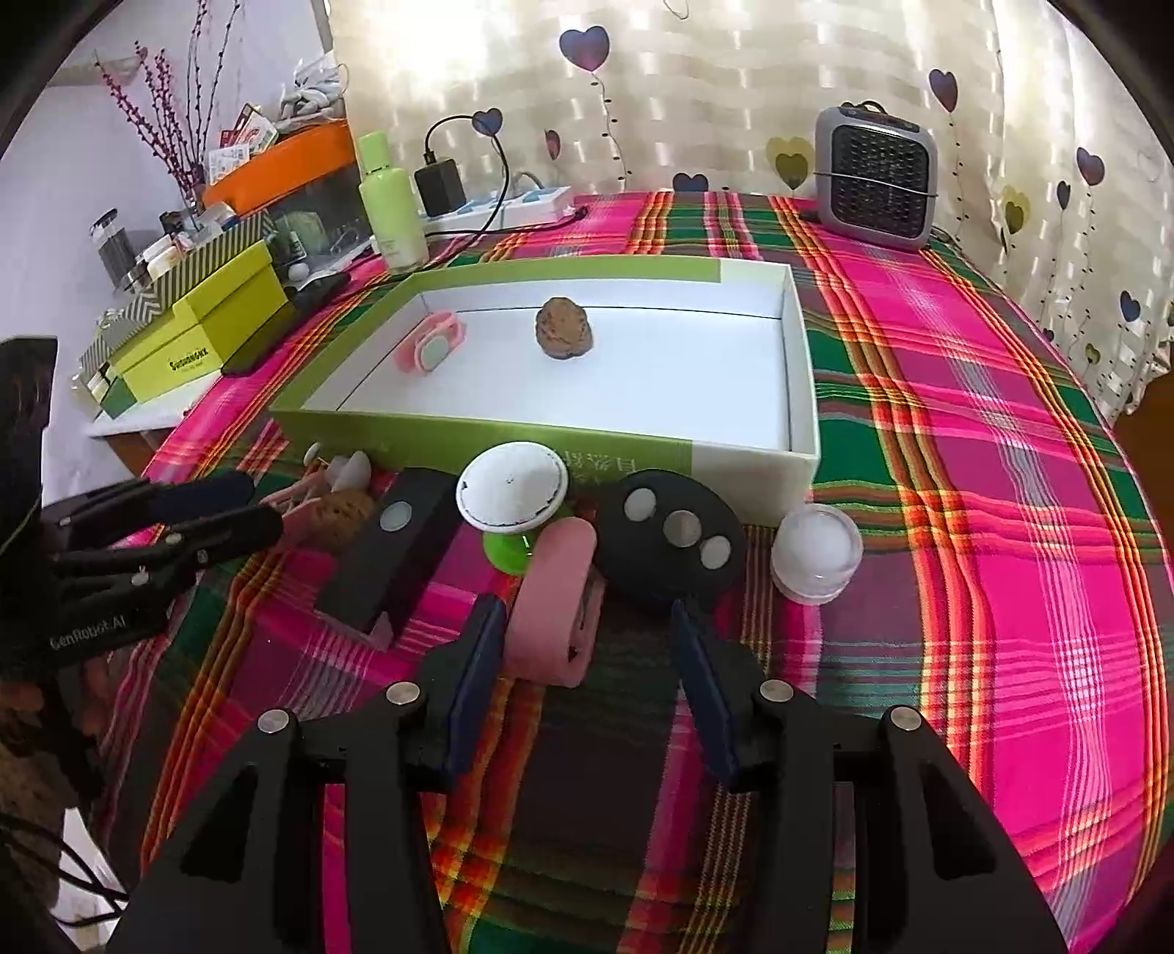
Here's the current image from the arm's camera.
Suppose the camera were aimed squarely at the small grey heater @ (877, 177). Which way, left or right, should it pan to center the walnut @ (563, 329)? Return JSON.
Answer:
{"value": "left"}
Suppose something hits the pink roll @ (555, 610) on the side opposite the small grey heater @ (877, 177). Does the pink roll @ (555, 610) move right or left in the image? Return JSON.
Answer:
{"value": "right"}
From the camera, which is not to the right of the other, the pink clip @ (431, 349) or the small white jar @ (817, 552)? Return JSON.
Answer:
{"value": "the pink clip"}
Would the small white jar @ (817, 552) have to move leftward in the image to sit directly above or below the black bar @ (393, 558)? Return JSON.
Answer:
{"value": "yes"}
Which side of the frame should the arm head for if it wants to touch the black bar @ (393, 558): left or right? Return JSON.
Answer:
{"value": "left"}
